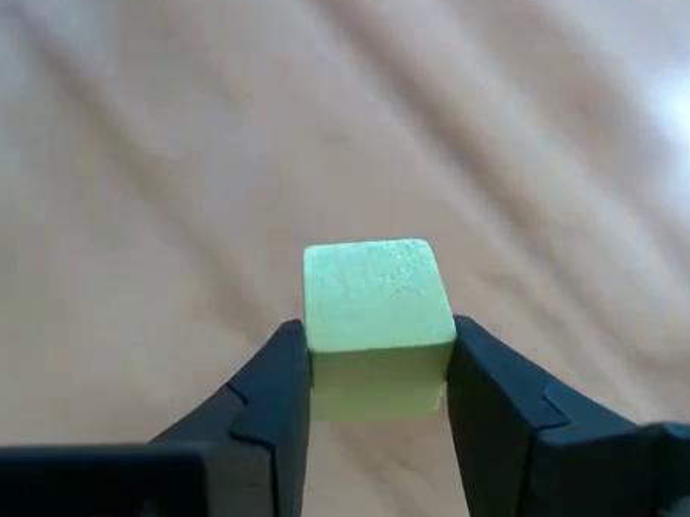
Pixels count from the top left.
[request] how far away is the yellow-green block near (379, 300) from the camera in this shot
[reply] 4 in
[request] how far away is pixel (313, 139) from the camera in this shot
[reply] 7 in
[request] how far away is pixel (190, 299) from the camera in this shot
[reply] 6 in
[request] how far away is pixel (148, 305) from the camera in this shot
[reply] 6 in
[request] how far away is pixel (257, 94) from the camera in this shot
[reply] 7 in
